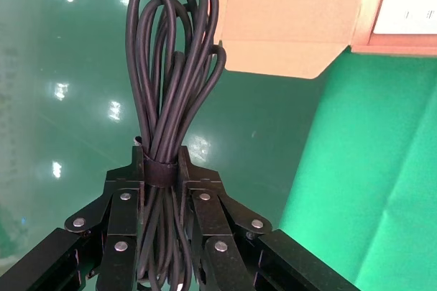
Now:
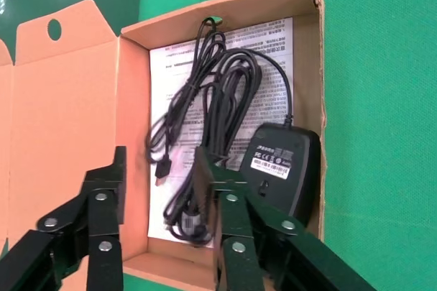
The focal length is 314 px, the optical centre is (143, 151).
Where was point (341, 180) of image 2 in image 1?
out of view
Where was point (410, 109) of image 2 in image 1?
out of view
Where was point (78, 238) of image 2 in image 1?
on the gripper
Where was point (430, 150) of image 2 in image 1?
out of view
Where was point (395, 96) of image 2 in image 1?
out of view
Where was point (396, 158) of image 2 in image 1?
out of view
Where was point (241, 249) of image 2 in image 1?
on the gripper
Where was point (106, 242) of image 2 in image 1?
on the gripper
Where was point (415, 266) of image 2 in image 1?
out of view
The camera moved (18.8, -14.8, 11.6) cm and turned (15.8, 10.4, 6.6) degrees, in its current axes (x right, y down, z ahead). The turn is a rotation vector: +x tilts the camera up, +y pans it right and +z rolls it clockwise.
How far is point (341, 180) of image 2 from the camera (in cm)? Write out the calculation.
Same point in image 1: out of view, so can't triangulate
Depth by eye ≈ 22.7 cm
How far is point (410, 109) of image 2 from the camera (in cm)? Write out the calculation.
Same point in image 1: out of view, so can't triangulate
Depth by eye ≈ 20.3 cm
